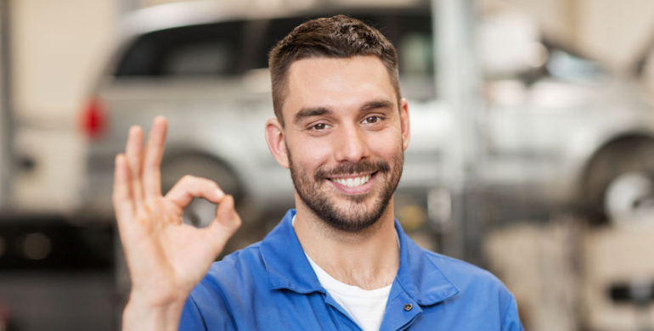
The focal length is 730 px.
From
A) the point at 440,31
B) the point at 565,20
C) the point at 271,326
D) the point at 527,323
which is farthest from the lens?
the point at 565,20

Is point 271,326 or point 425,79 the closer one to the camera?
point 271,326

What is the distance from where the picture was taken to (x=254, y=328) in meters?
1.05

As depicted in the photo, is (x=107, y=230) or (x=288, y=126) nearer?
(x=288, y=126)

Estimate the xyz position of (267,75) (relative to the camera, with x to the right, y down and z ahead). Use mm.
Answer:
(-298, -450, 3633)

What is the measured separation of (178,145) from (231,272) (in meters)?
2.69

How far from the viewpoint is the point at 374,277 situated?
116 centimetres

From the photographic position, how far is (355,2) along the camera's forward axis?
379 centimetres

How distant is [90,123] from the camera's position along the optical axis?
368cm

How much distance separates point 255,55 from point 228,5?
35cm

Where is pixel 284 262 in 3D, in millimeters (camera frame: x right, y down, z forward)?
(-65, 150, 1126)

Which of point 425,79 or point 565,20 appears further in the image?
point 565,20

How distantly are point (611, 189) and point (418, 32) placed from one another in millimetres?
1281

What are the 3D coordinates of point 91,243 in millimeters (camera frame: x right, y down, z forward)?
(-1140, 376, 3527)

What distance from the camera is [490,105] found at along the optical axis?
11.4 feet

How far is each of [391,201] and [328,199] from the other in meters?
0.12

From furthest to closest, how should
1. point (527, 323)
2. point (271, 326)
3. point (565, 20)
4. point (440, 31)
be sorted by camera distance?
1. point (565, 20)
2. point (527, 323)
3. point (440, 31)
4. point (271, 326)

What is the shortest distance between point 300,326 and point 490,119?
260 cm

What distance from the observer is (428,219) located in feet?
11.0

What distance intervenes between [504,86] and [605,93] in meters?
0.54

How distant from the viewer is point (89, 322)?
3.41 meters

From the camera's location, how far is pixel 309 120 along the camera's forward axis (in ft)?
3.59

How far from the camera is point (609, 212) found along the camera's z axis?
3.77m
